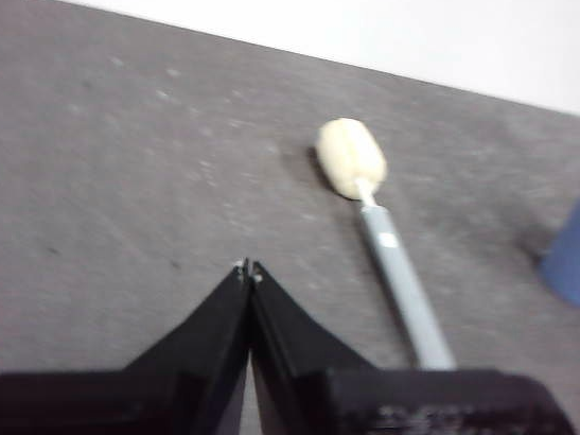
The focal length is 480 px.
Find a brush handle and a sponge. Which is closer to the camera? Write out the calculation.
Brush handle: at (427, 340), depth ~ 29.7 cm
Sponge: at (352, 161), depth ~ 42.6 cm
Depths: 29.7 < 42.6
Answer: brush handle
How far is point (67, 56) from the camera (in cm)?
51.5
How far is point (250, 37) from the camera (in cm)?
74.1
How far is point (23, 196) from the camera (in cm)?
31.1
